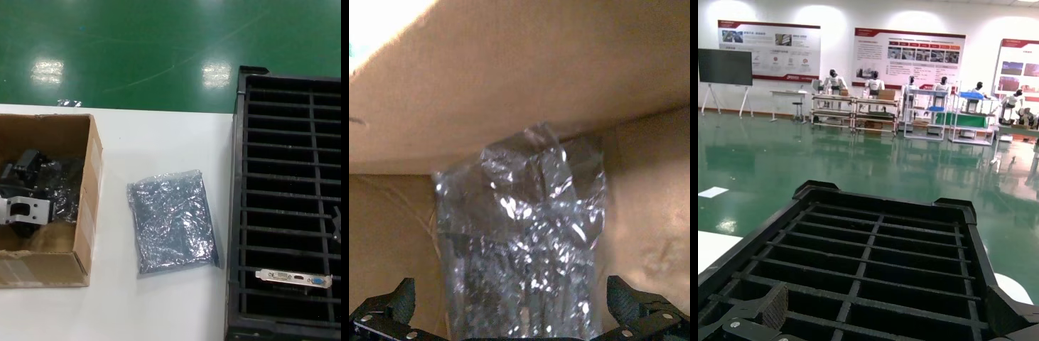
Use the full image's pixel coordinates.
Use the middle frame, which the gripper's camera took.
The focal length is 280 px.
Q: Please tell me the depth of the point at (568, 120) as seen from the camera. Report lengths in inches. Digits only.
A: 6.7
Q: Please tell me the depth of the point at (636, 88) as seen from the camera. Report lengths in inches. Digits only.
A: 5.4
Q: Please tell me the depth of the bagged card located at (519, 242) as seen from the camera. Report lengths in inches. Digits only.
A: 9.0
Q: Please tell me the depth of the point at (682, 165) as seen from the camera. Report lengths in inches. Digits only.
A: 6.9
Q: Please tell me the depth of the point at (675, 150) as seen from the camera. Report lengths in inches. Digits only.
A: 7.0
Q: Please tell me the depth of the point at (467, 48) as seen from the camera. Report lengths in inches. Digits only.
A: 3.3
